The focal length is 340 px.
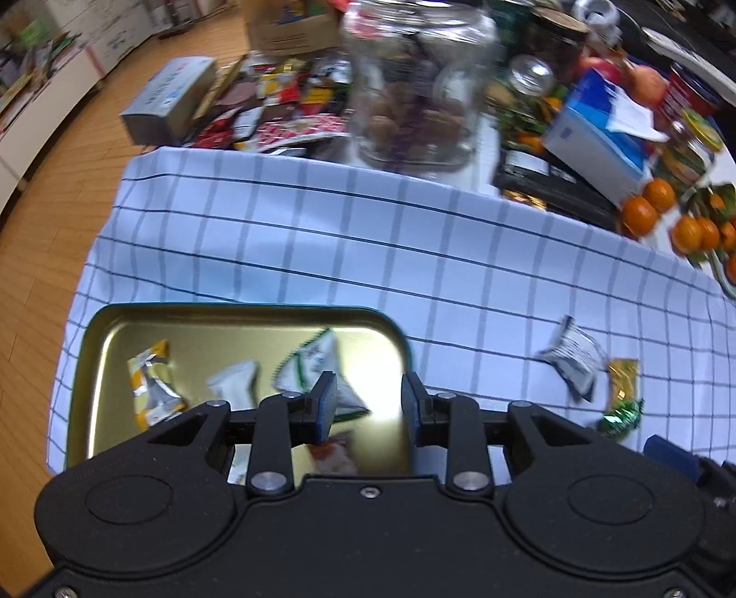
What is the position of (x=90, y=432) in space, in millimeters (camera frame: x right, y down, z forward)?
(-273, 129, 230)

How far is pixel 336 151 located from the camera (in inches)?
13.07

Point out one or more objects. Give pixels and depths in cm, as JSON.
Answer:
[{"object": "gold candy", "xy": [623, 380], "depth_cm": 22.0}, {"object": "gold tray", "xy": [106, 322], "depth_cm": 26.5}, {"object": "grey box", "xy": [170, 99], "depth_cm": 29.4}, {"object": "silver packet", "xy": [573, 357], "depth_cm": 22.2}, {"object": "green candy", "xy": [621, 414], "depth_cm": 20.9}, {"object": "blue-white box", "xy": [598, 143], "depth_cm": 23.7}]

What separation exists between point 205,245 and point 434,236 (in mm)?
193

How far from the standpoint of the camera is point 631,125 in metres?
0.222

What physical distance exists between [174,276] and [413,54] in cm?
26.7

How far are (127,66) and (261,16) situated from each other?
1.801m

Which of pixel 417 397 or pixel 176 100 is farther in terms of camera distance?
pixel 176 100

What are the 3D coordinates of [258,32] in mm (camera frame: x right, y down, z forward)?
(-165, -387, 365)

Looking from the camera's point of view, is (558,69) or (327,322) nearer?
(327,322)

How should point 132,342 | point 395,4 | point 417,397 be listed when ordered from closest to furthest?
1. point 417,397
2. point 395,4
3. point 132,342

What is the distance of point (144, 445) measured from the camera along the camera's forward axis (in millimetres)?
62

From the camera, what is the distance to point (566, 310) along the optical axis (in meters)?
0.263

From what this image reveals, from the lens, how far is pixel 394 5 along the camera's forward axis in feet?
0.577

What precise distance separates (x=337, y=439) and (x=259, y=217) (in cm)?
18.6

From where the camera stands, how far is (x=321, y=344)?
0.232 metres

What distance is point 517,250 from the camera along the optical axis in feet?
0.870

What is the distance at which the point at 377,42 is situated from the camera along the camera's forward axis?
7.54 inches
